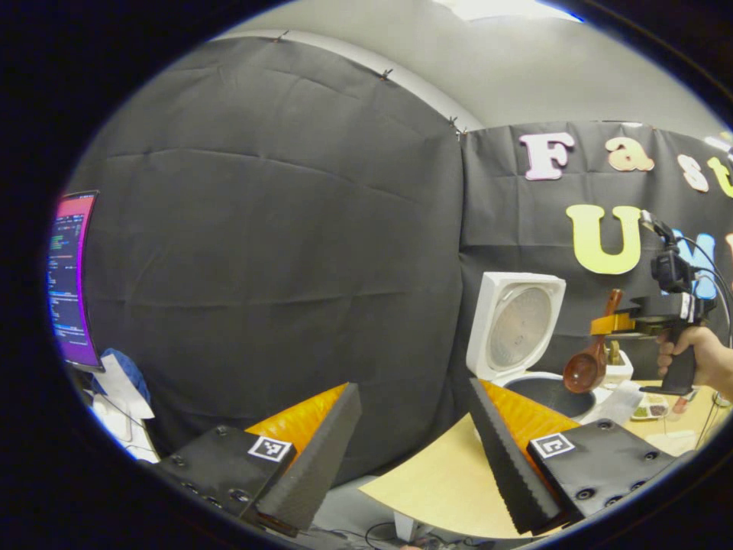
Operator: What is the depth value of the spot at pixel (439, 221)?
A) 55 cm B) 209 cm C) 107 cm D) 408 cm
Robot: C
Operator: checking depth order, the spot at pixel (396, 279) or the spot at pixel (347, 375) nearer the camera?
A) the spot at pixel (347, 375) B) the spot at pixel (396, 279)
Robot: A
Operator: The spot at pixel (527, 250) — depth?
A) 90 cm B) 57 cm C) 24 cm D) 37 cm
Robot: A
